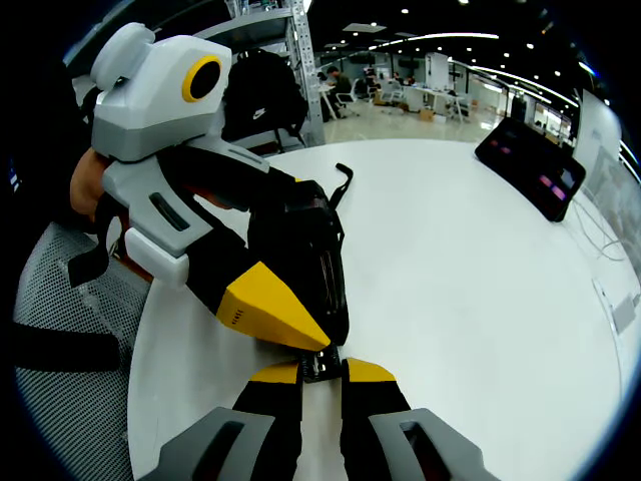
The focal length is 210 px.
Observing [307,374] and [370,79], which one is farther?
[370,79]

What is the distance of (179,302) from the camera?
7.10 inches

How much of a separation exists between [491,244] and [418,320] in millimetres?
126

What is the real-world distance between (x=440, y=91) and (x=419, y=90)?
515 millimetres

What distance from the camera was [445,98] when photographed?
2.64m

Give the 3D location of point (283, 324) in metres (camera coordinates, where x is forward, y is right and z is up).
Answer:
(0.083, -0.016, -0.029)

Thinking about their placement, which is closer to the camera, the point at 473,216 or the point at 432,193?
the point at 473,216

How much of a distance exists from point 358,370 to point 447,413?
0.08 meters

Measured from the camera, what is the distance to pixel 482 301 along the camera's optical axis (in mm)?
137

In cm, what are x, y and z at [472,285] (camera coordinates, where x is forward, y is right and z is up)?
(14.9, 12.9, -2.6)

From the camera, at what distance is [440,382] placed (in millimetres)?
106

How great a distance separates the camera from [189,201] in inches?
3.35

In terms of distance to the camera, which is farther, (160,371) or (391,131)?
(391,131)

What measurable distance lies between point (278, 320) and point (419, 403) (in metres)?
0.11

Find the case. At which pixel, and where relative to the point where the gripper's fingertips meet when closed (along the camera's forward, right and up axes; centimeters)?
(301, 242), offset (-3.5, -1.3, 6.7)

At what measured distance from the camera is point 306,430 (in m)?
0.10

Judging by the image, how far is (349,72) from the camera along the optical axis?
3223mm

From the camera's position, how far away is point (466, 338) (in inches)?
4.80
